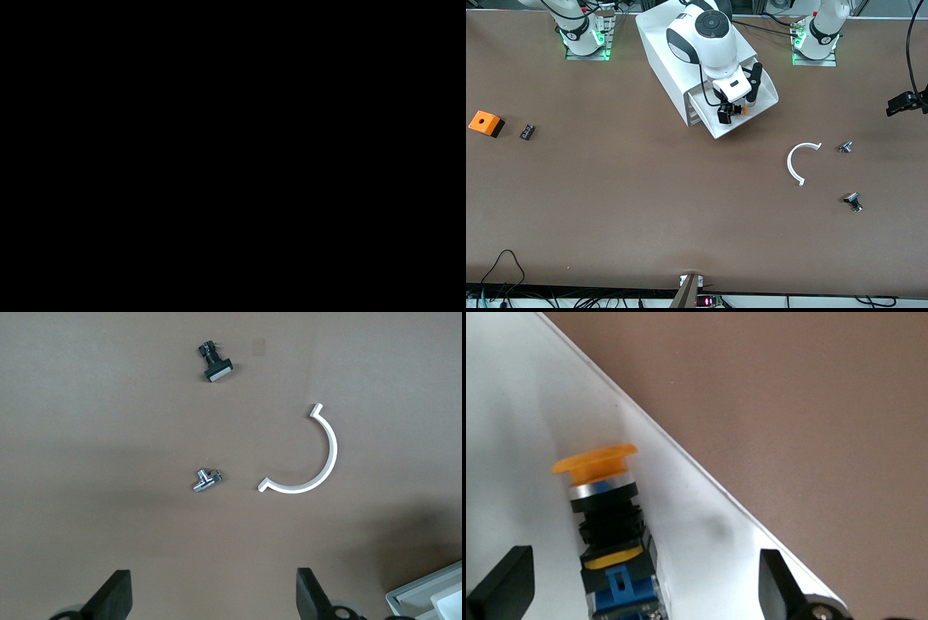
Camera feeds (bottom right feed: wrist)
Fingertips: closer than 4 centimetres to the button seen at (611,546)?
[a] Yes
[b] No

a

